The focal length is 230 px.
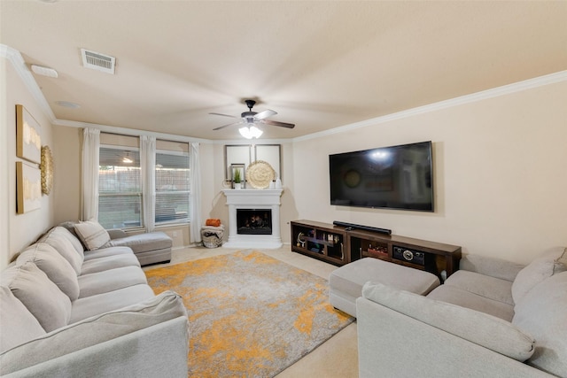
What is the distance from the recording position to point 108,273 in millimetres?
2402

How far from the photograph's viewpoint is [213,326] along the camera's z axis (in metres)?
2.28

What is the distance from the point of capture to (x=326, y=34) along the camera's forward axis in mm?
1670

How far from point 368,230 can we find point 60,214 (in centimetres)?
512

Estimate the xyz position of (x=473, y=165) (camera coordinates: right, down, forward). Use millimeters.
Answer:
(2397, -291, 2895)

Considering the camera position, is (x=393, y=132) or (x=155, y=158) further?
(x=155, y=158)

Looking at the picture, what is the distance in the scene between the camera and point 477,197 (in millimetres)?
2879

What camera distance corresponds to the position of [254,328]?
7.30ft

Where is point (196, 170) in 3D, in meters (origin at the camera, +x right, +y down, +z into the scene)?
(-1.97, -0.42, 5.18)

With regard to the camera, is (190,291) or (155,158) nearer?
(190,291)

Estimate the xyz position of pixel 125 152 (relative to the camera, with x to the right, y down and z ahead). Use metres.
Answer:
(-3.07, -0.71, 4.46)

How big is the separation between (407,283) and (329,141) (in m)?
3.06

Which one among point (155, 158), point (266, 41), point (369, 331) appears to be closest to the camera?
point (369, 331)

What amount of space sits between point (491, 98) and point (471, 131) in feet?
1.31

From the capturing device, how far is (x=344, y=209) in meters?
4.39

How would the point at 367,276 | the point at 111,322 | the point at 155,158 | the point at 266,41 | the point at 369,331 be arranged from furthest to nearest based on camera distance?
the point at 155,158 → the point at 367,276 → the point at 266,41 → the point at 369,331 → the point at 111,322

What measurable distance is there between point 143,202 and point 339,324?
4.22 metres

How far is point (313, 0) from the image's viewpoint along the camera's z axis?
4.50 ft

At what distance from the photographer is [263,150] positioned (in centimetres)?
543

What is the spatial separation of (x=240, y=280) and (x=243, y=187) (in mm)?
2523

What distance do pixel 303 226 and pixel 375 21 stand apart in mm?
3571

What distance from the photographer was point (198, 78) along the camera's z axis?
231 cm

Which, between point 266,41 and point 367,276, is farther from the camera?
point 367,276
